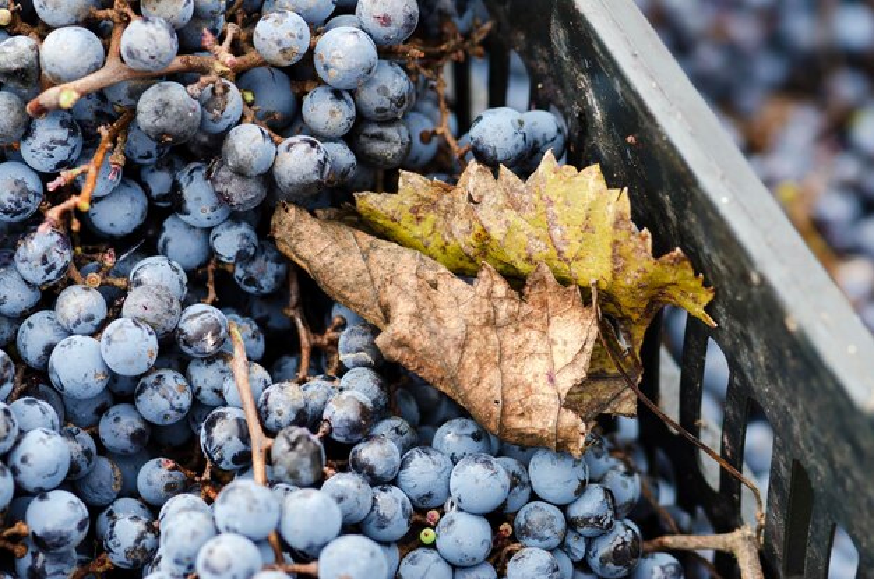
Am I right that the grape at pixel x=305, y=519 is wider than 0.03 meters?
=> Nope
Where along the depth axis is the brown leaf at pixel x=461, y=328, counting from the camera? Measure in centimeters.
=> 37.8
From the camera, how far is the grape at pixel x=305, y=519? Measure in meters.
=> 0.333
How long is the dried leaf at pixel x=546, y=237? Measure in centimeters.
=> 8.8
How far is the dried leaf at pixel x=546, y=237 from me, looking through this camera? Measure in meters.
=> 0.381
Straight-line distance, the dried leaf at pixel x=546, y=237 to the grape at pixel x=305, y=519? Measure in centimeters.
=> 9.2
